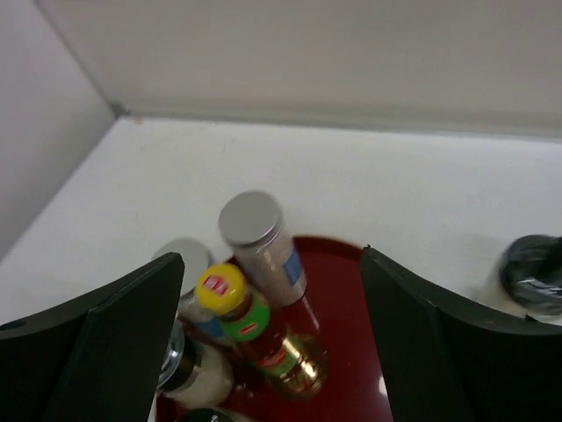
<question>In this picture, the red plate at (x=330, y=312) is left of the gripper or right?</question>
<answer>Looks like right.</answer>
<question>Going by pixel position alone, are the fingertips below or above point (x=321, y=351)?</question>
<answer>In the picture, the fingertips are above point (x=321, y=351).</answer>
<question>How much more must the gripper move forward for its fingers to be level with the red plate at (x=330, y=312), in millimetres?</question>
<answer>88 mm forward.</answer>
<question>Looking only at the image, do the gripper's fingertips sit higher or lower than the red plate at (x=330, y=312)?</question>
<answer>The gripper's fingertips are higher in the image.</answer>
